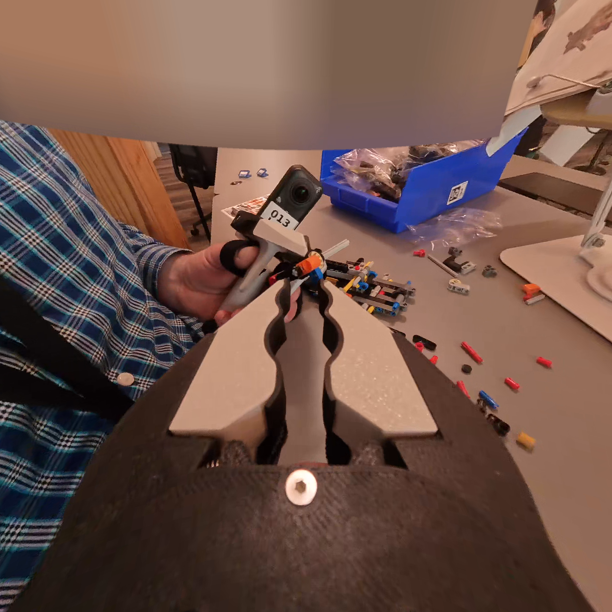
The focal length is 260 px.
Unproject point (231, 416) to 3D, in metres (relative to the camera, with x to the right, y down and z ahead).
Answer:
(-0.019, 0.028, 0.066)

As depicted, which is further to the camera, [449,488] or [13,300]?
[13,300]

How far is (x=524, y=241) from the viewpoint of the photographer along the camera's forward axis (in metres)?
0.38

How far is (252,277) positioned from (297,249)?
0.05 meters

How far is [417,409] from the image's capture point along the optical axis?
0.224ft

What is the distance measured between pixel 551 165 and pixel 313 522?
83.6cm

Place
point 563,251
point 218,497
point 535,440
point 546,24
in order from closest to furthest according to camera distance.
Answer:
point 218,497, point 535,440, point 563,251, point 546,24

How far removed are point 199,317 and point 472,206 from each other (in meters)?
0.50

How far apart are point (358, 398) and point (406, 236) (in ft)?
1.34

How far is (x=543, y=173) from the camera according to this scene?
1.817ft

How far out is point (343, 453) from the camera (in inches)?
7.76

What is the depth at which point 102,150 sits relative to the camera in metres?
0.50

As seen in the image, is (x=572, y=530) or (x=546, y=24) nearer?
(x=572, y=530)

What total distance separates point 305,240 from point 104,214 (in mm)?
173

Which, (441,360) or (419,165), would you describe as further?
(419,165)

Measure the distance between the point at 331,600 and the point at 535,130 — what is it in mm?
3085

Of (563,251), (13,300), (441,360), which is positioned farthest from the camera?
(563,251)

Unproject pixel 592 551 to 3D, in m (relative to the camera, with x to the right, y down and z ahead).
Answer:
(0.161, 0.138, 0.147)

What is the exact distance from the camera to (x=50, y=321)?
0.478ft

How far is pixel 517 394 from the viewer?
21.7 centimetres

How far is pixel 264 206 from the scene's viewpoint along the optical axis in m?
0.29

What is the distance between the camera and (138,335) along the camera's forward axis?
207mm

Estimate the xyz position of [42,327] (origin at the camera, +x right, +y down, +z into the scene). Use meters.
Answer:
(-0.137, 0.011, 0.135)
